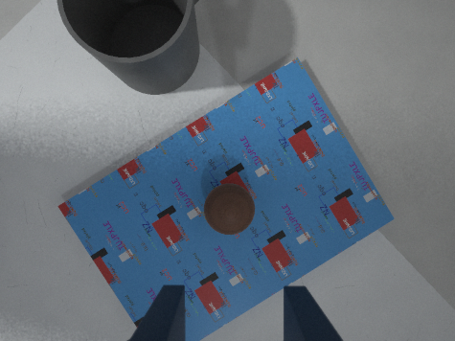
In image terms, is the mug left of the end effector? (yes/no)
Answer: yes
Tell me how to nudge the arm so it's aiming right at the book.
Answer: right: 20 millimeters, up: 64 millimeters
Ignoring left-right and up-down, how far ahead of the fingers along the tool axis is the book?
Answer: about 138 millimeters
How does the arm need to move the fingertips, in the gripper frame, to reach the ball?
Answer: left: 2 millimeters, up: 24 millimeters, forward: 97 millimeters
